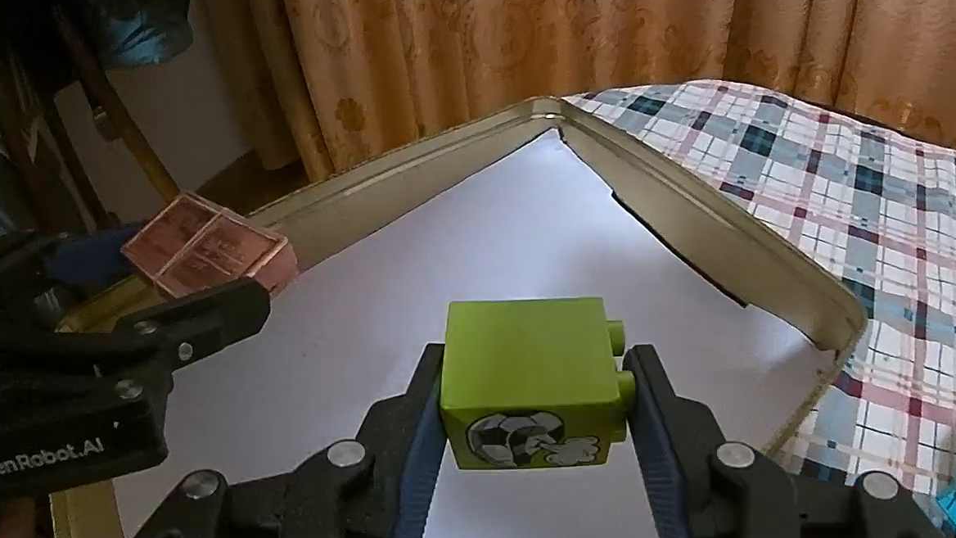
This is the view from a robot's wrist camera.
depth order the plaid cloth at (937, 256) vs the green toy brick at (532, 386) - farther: plaid cloth
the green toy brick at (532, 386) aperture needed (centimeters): 4
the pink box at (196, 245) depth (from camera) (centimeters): 15
